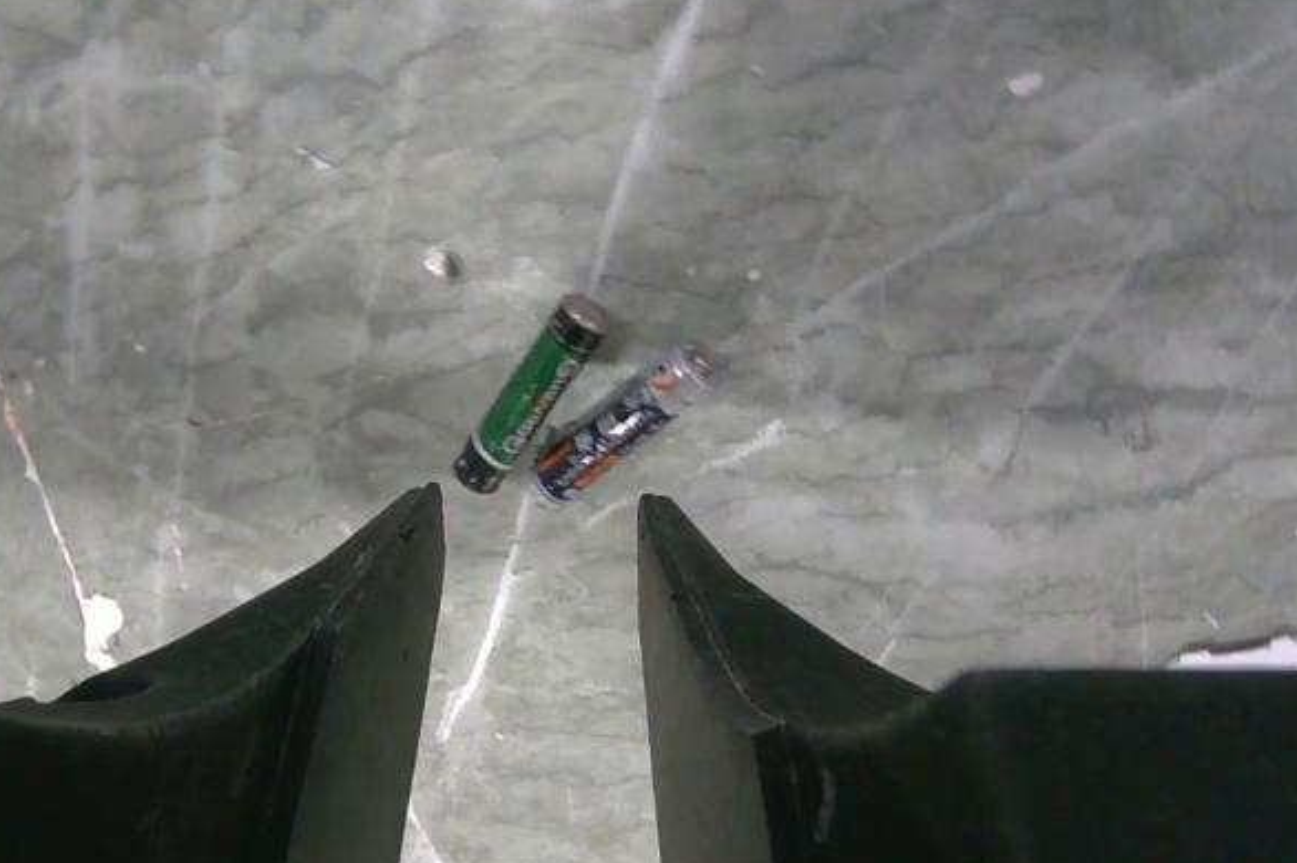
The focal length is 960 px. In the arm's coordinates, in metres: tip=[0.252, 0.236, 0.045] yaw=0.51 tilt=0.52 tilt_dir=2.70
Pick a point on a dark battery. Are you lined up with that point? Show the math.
Dark battery: pixel (636, 412)
Spot straight below the gripper: (589, 432)
Offset right in the image ≈ 0.008 m
Offset up in the image ≈ 0.005 m
Image right, in the arm's axes = (cos(yaw), sin(yaw)) = (cos(0.51), sin(0.51)) = (0.873, 0.488)
Image up, in the arm's axes = (-sin(yaw), cos(yaw)) = (-0.488, 0.873)
Move = offset right × image right + offset up × image up = 0.008 × (0.873, 0.488) + 0.005 × (-0.488, 0.873) = (0.005, 0.008) m
Goal = tip + move = (0.252, 0.236) + (0.005, 0.008) = (0.257, 0.244) m
Distance to move = √(0.005² + 0.008²) = 0.009 m
Lined up (within 0.02 m)? 0.009 < 0.02, so yes
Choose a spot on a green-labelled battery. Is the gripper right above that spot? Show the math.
Green-labelled battery: pixel (572, 335)
Spot straight below the gripper: (589, 432)
Offset right in the image ≈ -0.002 m
Offset up in the image ≈ 0.018 m
Image right, in the arm's axes = (cos(yaw), sin(yaw)) = (cos(0.51), sin(0.51)) = (0.873, 0.488)
Image up, in the arm's axes = (-sin(yaw), cos(yaw)) = (-0.488, 0.873)
Move = offset right × image right + offset up × image up = -0.002 × (0.873, 0.488) + 0.018 × (-0.488, 0.873) = (-0.011, 0.015) m
Goal = tip + move = (0.252, 0.236) + (-0.011, 0.015) = (0.241, 0.251) m
Distance to move = √((-0.011)² + 0.015²) = 0.019 m
Lined up (within 0.02 m)? 0.019 < 0.02, so yes
